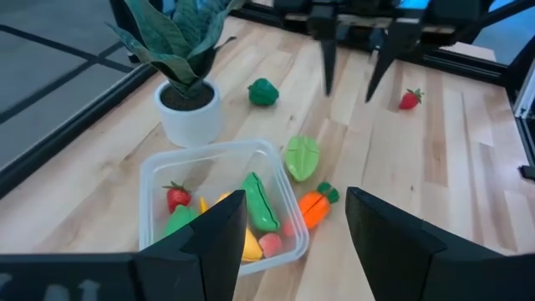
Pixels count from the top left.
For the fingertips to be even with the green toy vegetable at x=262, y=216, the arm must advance 19.4 centimetres.
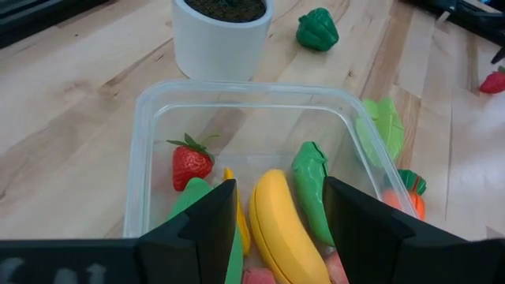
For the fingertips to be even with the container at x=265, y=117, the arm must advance 10.7 centimetres.
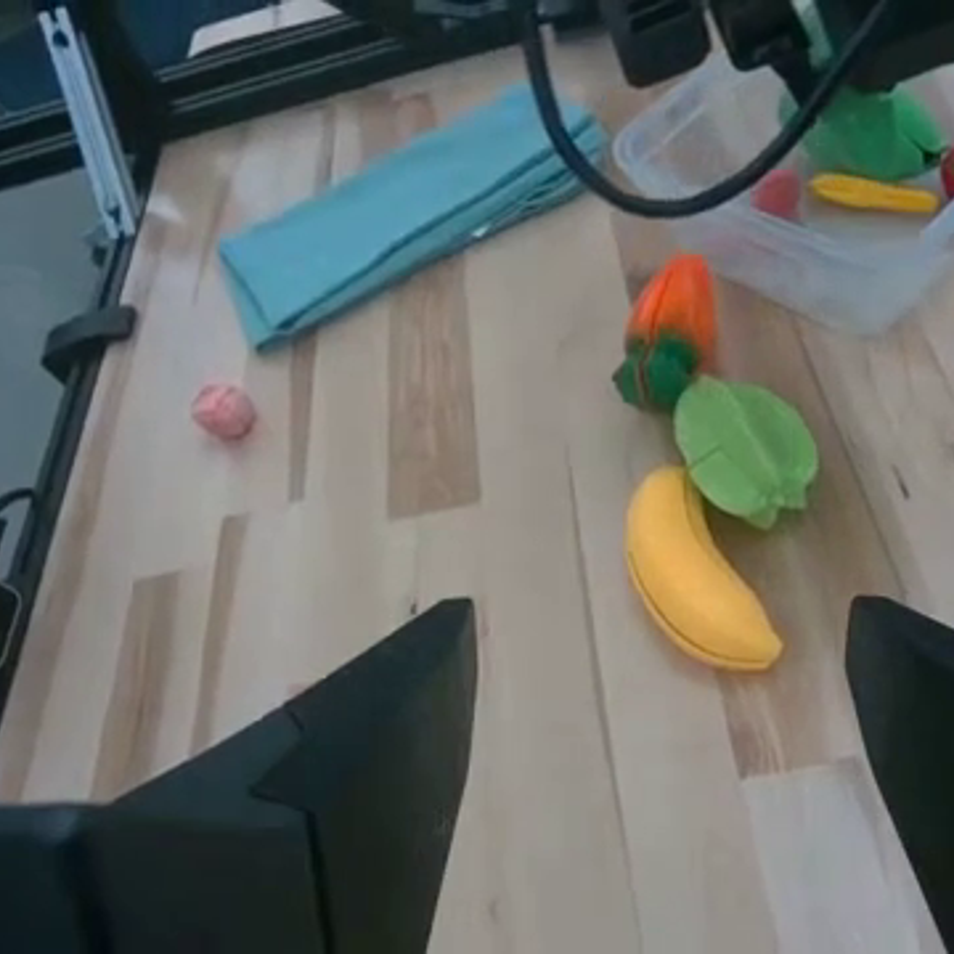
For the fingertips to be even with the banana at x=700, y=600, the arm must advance 18.7 centimetres.
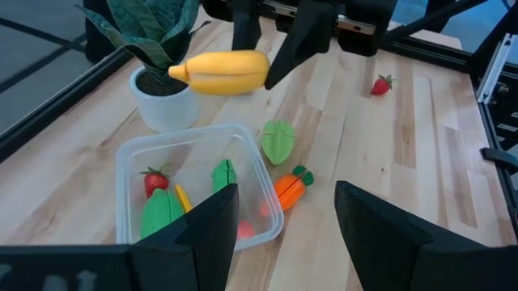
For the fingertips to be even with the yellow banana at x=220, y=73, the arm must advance 9.3 centimetres.
